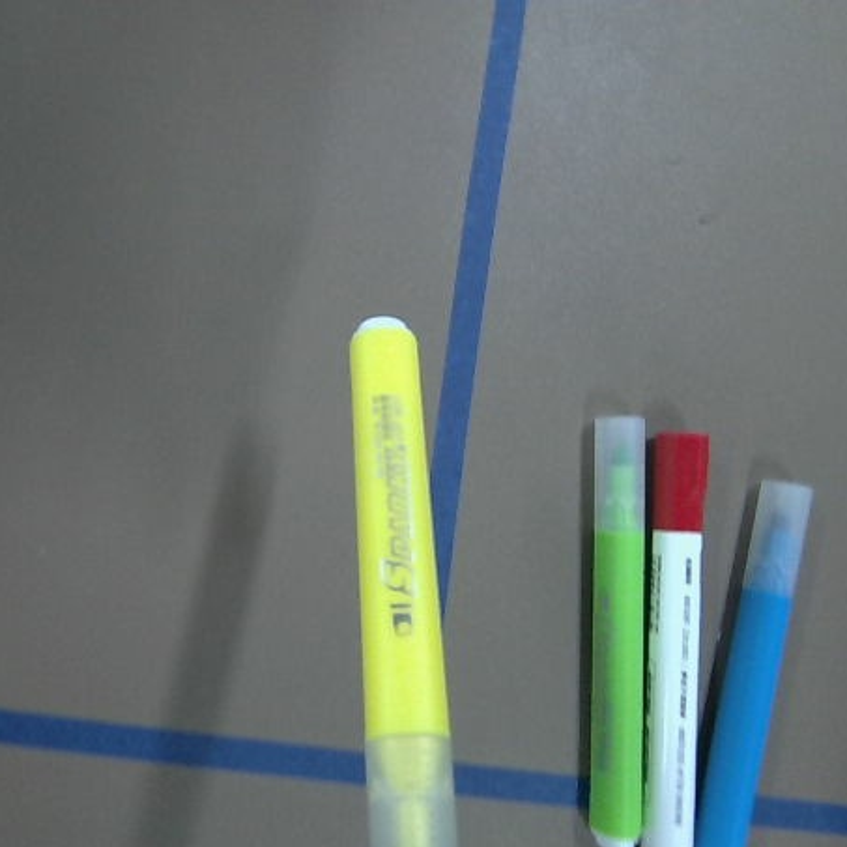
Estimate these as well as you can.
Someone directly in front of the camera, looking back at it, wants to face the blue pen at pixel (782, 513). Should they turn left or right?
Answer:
Left
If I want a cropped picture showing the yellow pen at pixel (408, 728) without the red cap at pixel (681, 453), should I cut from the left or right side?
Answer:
Right
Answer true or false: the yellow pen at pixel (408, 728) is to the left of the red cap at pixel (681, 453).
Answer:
True
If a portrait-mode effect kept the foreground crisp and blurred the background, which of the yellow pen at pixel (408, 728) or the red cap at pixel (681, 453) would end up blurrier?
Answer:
The red cap
